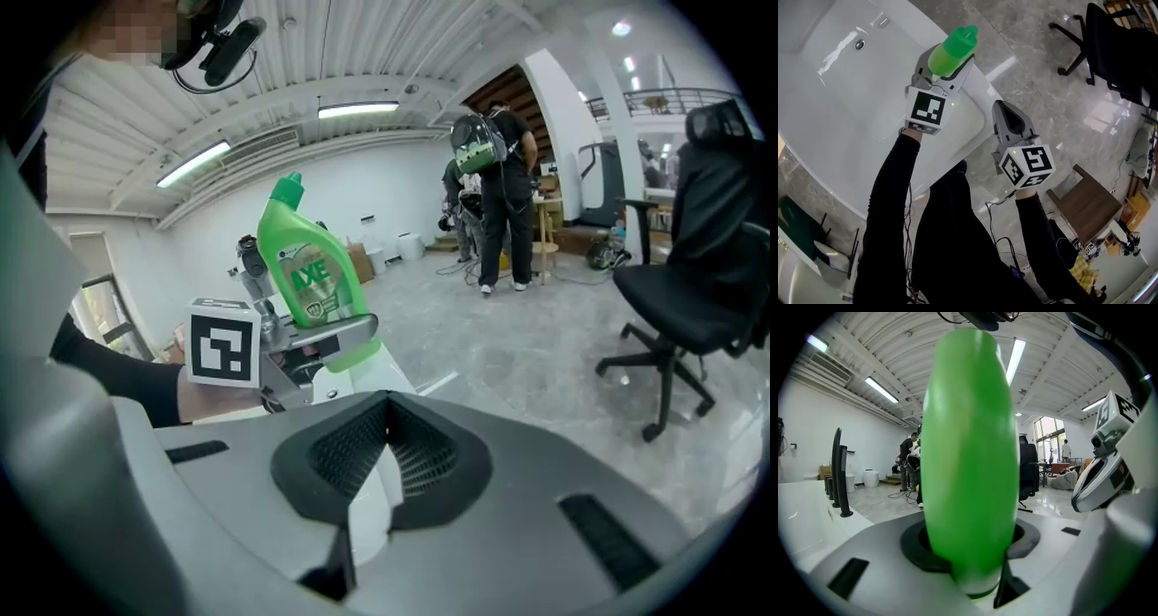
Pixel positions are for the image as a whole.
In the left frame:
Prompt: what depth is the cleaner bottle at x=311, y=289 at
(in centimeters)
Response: ~18.3 centimeters

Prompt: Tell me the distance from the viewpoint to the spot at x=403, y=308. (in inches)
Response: ~67.6 inches

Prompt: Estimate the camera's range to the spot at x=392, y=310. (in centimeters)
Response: ~172.5 centimeters

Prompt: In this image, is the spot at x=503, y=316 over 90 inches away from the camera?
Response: no

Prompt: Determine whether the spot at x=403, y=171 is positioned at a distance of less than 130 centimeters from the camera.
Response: no

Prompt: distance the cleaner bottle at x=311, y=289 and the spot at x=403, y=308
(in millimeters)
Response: ~1552 millimeters

